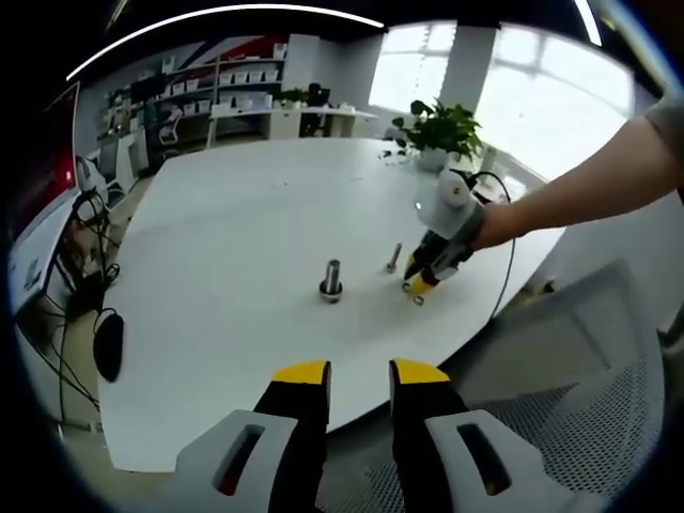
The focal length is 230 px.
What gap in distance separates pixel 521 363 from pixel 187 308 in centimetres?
55.5

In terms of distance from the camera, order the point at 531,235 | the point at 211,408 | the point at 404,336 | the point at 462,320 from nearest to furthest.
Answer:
the point at 211,408, the point at 404,336, the point at 462,320, the point at 531,235

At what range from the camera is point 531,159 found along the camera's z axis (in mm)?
2009

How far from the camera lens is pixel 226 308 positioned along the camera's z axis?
289 millimetres

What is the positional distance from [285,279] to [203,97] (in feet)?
17.291

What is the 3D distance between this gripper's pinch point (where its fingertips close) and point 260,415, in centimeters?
7.2

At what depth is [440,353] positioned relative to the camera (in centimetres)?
29.7

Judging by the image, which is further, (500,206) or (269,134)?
(269,134)

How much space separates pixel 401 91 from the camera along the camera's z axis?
3159 millimetres

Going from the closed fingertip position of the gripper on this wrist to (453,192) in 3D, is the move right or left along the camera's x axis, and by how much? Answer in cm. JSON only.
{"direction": "right", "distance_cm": 11.0}

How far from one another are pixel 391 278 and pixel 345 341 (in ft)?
0.497

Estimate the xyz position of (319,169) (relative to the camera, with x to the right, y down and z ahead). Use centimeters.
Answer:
(-13.1, -31.7, 73.4)

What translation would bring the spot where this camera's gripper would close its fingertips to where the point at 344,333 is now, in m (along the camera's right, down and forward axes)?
(-0.014, 0.049, 0.175)

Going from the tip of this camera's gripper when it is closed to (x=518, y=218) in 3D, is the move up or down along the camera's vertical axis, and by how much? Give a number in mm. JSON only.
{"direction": "up", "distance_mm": 108}

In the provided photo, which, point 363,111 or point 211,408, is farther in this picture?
point 363,111

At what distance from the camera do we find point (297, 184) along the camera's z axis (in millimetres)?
618

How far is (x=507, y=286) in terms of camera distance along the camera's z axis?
1.437 ft

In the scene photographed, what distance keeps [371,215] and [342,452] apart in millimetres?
491

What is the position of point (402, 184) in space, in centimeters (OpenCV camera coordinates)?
(15.9, -26.9, 75.3)

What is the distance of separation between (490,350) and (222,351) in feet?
1.319

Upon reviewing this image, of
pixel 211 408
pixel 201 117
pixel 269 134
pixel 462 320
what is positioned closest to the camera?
pixel 211 408

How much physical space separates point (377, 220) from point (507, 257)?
1.249 ft

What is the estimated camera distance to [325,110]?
8.758 feet

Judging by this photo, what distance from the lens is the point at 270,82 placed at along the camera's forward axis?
3453 millimetres

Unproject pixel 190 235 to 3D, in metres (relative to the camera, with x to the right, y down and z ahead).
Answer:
(-0.352, -0.054, 0.385)

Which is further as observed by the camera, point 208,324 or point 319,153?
point 319,153

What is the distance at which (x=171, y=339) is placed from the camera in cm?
22.7
